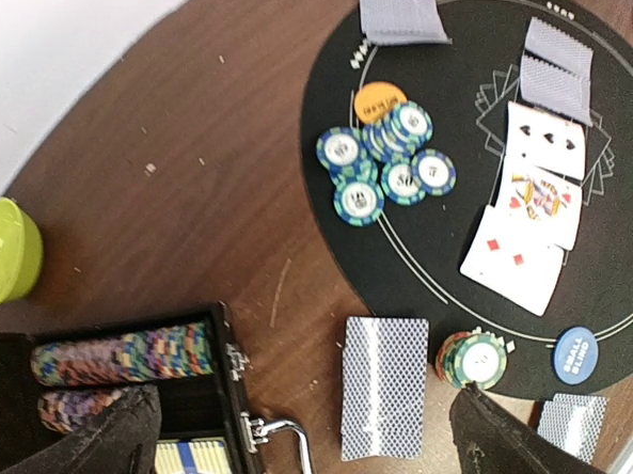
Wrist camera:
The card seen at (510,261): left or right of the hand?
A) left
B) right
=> B
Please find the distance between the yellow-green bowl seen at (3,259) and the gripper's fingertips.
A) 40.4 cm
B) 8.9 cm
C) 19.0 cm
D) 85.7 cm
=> A
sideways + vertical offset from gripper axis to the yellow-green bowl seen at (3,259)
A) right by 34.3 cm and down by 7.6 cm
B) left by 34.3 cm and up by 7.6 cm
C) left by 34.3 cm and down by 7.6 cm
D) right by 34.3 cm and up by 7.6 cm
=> C
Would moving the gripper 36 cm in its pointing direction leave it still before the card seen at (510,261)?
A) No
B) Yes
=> A
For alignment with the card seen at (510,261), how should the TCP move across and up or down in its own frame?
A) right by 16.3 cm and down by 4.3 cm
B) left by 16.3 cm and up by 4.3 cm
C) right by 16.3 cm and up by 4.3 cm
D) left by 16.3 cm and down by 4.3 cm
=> A
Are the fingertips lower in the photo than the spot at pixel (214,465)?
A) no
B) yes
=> A
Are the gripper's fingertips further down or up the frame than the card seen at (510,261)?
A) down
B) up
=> A
